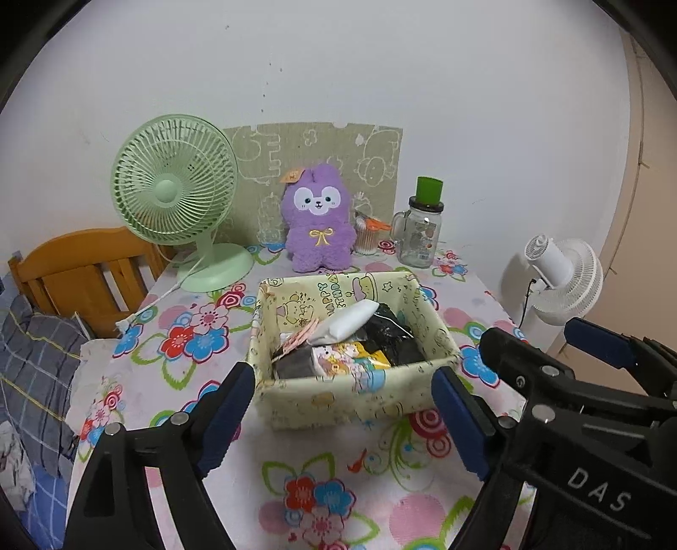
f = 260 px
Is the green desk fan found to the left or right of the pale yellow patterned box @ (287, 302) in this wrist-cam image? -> left
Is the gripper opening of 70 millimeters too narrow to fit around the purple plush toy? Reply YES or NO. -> YES
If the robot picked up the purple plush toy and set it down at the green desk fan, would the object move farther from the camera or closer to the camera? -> closer
